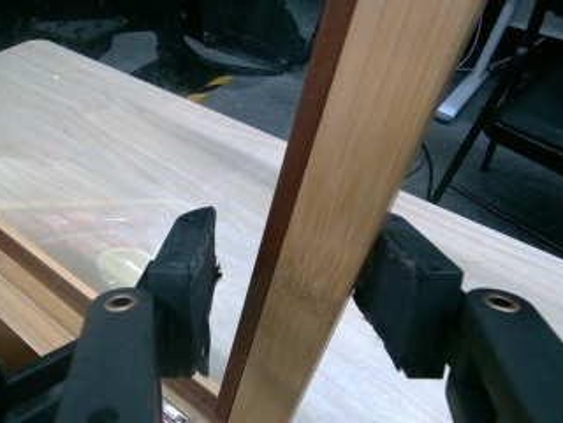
How much deeper does the spot at pixel (451,106) sit in the image than the spot at pixel (394,256)?
The gap is 1459 millimetres.
Relative to the spot at pixel (396,245), how far back does the spot at pixel (468,180) sit?
Approximately 1222 millimetres.
is the spot at pixel (475,55) behind the spot at pixel (37,393) depth-wise
Answer yes or no.
Yes
distance camera the spot at pixel (442,277)
Close to 72 millimetres.
I need the actual distance from the spot at pixel (468,180) to the spot at pixel (442,277), not the on-screen one.
Just about 1368 millimetres.
What's the distance between the spot at pixel (394,256) and the spot at pixel (451,106)?
Approximately 1645 millimetres.
What's the spatial distance between the spot at pixel (396,245) and the spot at pixel (475,55)?
Around 1925 millimetres.
